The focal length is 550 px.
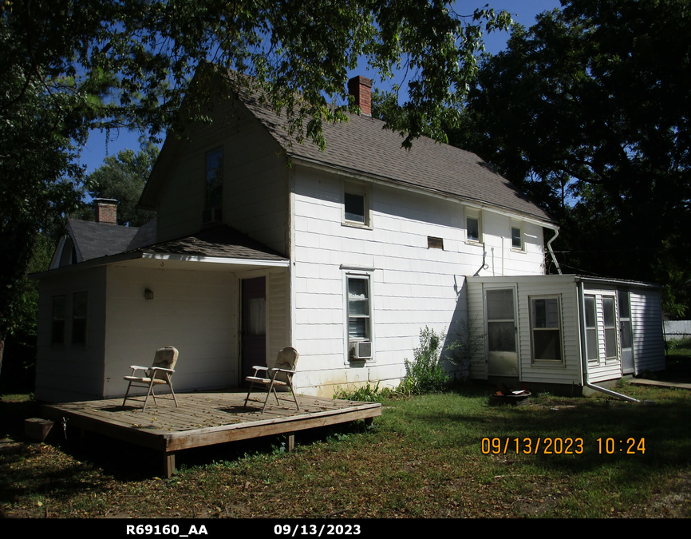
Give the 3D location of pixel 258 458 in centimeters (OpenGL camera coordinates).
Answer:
(-113, -247, -718)

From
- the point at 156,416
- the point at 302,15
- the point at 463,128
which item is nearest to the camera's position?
the point at 156,416

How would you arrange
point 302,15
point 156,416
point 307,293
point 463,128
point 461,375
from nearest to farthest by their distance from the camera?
point 156,416, point 302,15, point 307,293, point 461,375, point 463,128

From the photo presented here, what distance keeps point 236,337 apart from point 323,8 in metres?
6.70

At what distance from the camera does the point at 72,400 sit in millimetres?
10953

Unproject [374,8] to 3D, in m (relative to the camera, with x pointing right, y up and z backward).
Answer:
(0.45, 4.02, -8.48)

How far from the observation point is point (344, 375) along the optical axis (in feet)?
37.1

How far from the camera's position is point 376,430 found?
865cm

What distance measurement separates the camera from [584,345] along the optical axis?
40.6ft

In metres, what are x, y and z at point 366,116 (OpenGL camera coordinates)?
(0.64, 4.67, -16.78)

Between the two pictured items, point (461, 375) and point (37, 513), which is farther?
point (461, 375)

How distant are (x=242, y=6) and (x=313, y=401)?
653 cm

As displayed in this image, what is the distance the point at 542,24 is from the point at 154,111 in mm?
20221

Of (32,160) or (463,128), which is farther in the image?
(463,128)

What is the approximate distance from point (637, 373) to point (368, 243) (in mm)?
9051

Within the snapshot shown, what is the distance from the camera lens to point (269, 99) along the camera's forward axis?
1186 cm

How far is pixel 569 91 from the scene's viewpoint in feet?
80.0

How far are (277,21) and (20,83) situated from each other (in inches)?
226

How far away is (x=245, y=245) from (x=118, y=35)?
4.30 m

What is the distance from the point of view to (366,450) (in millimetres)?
7430

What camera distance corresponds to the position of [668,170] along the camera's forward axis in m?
21.9

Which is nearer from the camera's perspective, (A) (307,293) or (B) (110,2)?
(B) (110,2)

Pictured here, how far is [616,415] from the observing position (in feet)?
31.2
